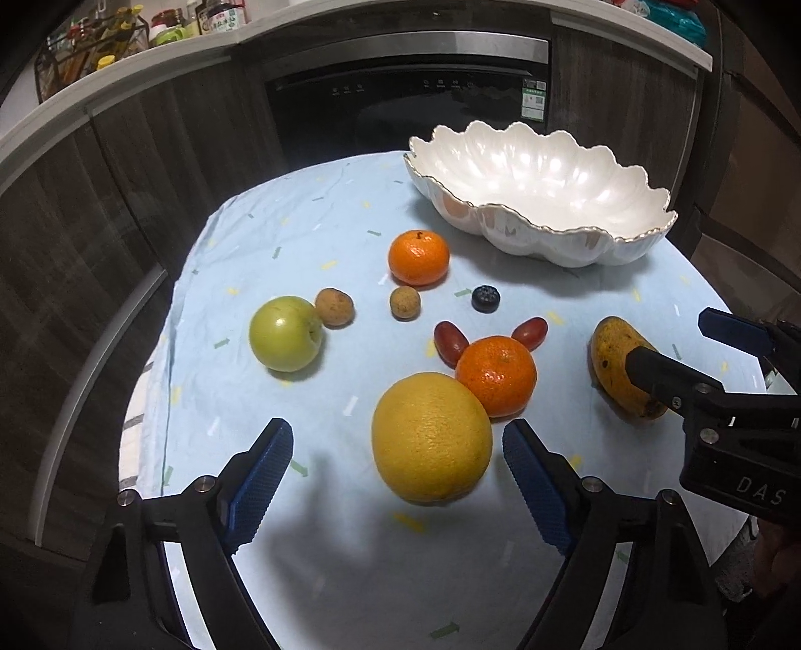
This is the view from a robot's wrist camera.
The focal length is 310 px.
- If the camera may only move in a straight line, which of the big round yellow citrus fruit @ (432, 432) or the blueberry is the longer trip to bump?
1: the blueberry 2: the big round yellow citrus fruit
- 1: the blueberry
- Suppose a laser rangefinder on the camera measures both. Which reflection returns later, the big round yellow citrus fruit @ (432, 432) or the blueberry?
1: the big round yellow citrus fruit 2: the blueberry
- 2: the blueberry
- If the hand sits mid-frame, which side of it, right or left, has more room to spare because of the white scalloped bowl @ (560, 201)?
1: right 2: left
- 2: left
